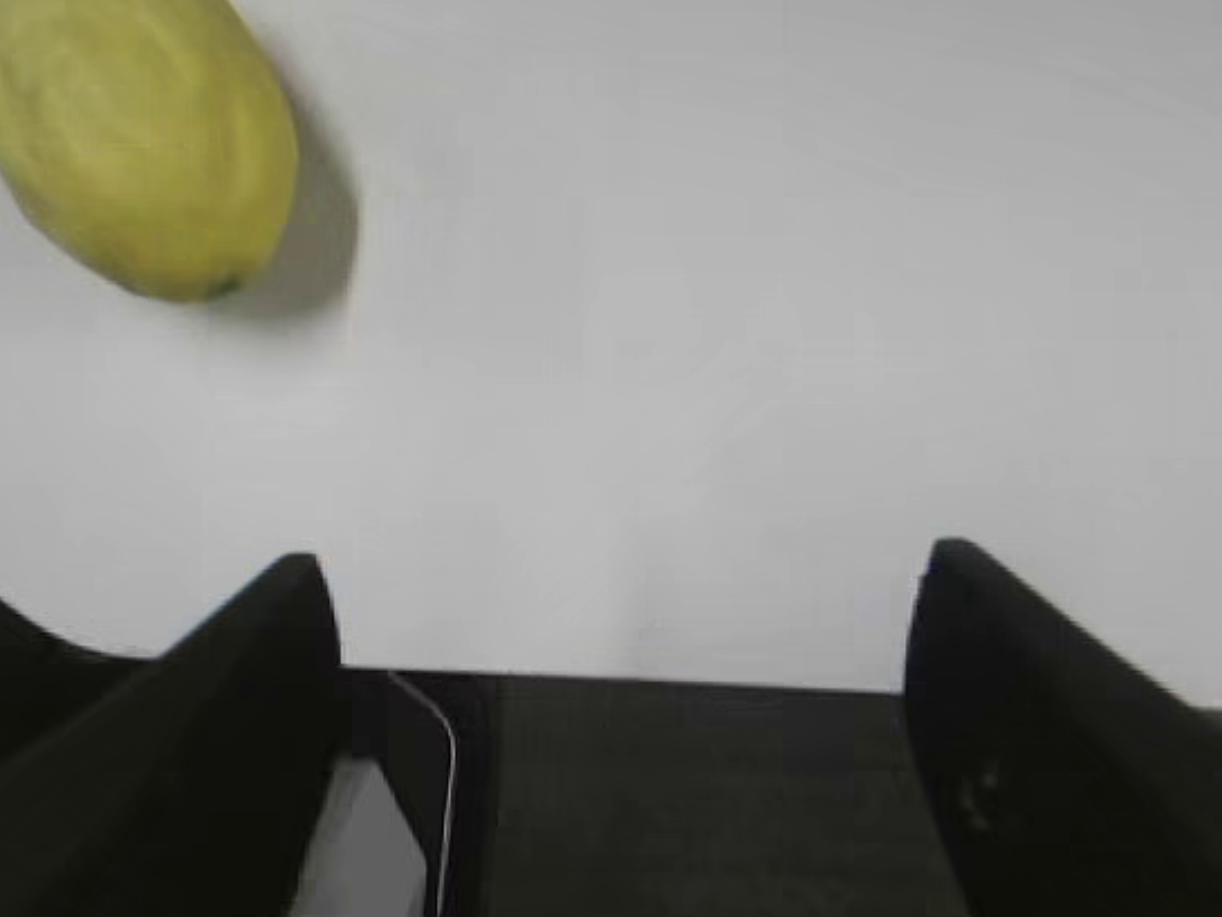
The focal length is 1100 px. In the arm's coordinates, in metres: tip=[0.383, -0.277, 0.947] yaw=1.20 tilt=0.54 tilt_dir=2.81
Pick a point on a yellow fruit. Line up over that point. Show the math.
Yellow fruit: pixel (124, 90)
Where the gripper would land: (634, 577)
Offset right in the image ≈ -0.105 m
Offset up in the image ≈ 0.103 m
Image right, in the arm's axes = (cos(yaw), sin(yaw)) = (cos(1.20), sin(1.20)) = (0.362, 0.932)
Image up, in the arm's axes = (-sin(yaw), cos(yaw)) = (-0.932, 0.362)
Move = offset right × image right + offset up × image up = -0.105 × (0.362, 0.932) + 0.103 × (-0.932, 0.362) = (-0.134, -0.061) m
Goal = tip + move = (0.383, -0.277) + (-0.134, -0.061) = (0.249, -0.338) m
Distance to move = √((-0.134)² + (-0.061)²) = 0.147 m
Lined up before moving (within 0.02 m)? 0.147 ≥ 0.02, so no
